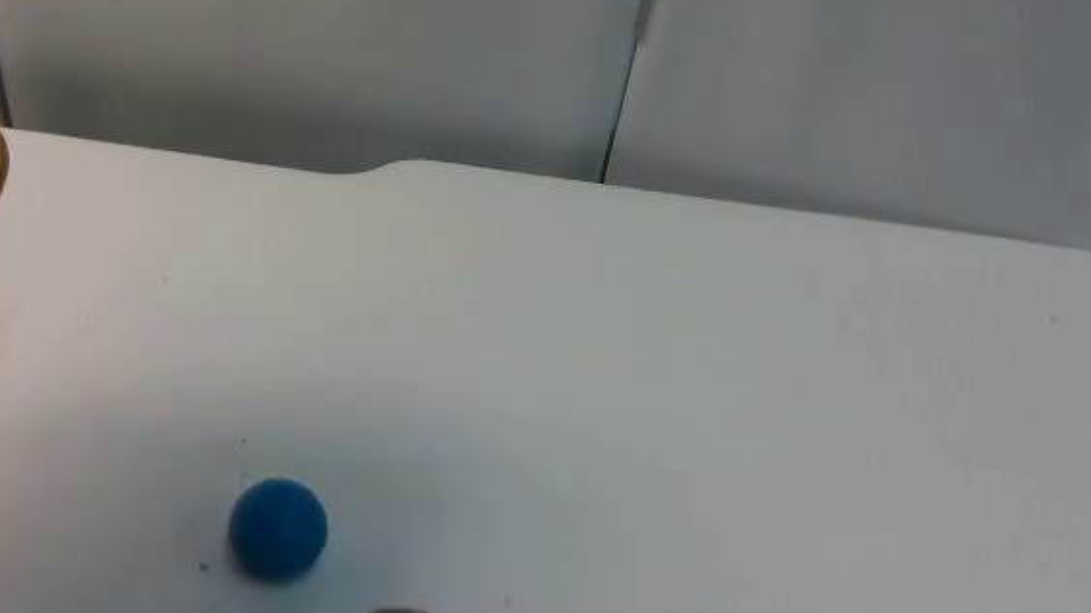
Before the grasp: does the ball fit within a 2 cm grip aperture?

no

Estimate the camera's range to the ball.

About 51.1 cm.

